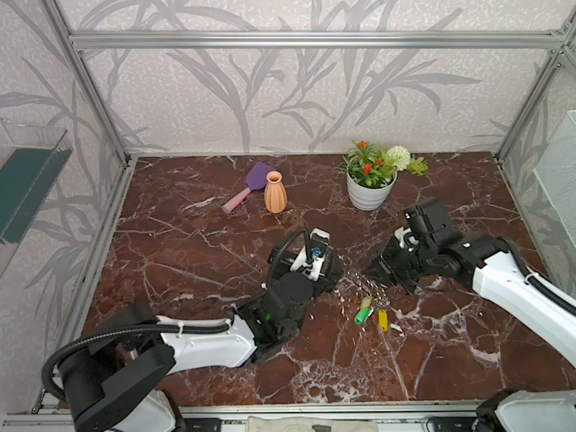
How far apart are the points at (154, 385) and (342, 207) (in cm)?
74.0
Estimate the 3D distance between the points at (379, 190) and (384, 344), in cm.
37.0
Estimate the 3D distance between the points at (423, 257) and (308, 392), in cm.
37.6
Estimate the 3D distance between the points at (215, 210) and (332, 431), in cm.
60.4
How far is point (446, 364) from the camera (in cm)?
84.6
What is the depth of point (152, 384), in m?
0.446
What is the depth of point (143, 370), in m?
0.439
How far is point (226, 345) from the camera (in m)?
0.560
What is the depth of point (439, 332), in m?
0.887
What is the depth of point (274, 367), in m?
0.843
